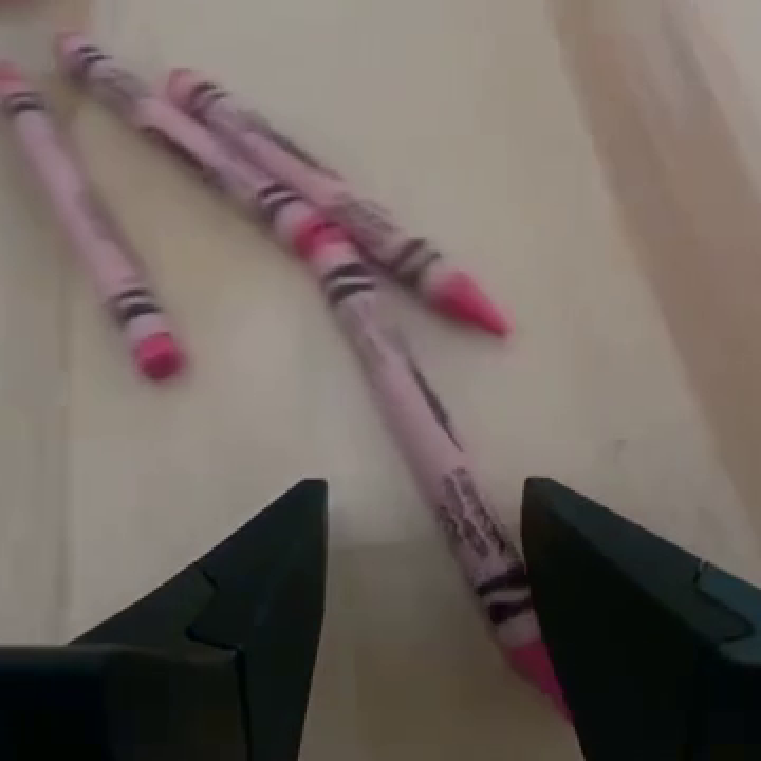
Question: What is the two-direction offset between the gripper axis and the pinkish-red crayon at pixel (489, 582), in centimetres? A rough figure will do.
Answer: Lining the jaws up with the pinkish-red crayon at pixel (489, 582) requires a translation of 1cm right and 1cm down.

